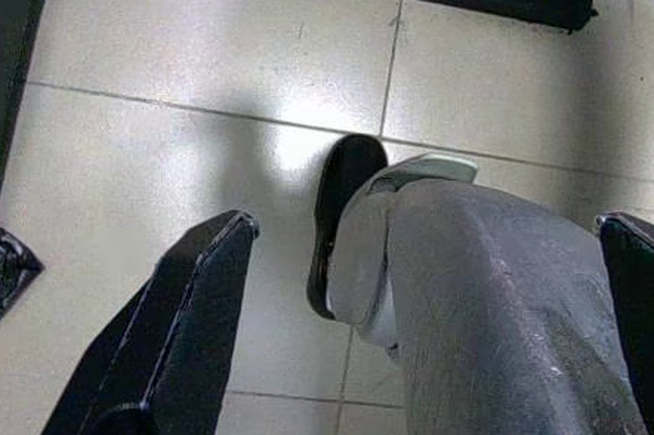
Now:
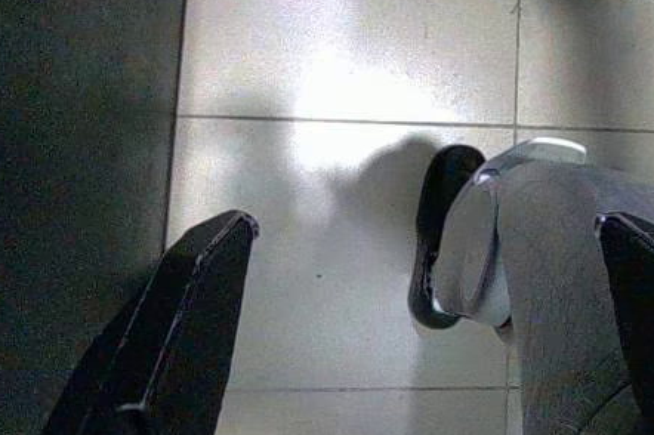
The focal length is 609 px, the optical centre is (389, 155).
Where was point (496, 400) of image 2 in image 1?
[327, 412]
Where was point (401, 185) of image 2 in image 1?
[257, 183]
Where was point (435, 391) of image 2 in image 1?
[268, 396]
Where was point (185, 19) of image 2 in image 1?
out of view
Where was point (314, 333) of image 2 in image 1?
hidden
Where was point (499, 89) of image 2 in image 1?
[369, 99]
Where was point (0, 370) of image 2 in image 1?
out of view
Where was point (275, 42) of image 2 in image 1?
[143, 20]
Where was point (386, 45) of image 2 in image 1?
[259, 39]
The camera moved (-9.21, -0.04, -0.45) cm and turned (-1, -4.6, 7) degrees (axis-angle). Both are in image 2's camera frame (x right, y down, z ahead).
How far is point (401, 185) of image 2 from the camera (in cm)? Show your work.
Match in image 1: (257, 183)
Lens distortion: small
With the camera's turn undone = (257, 183) rotated by (1, 4.6, -7) degrees = (311, 185)
Shift in x = 311 - 401 = -90 px
Pixels from centre = 311 - 389 = -78 px
Depth = (focal length * move right - pixels from centre * move ahead) / shift = (609 * (-9.21) - (-78) * (-0.45)) / (-90) = (-5608.89 - 35.1) / (-90) = -5643.99 / (-90) = 62.7 cm
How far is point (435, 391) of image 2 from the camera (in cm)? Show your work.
Match in image 1: (268, 396)
Lens distortion: small
With the camera's turn undone = (268, 396) rotated by (1, 4.6, -7) degrees = (348, 391)
Shift in x = 348 - 435 = -87 px
Pixels from centre = 348 - 389 = -41 px
Depth = (focal length * move right - pixels from centre * move ahead) / shift = (609 * (-9.21) - (-41) * (-0.45)) / (-87) = (-5608.89 - 18.45) / (-87) = -5627.34 / (-87) = 64.7 cm
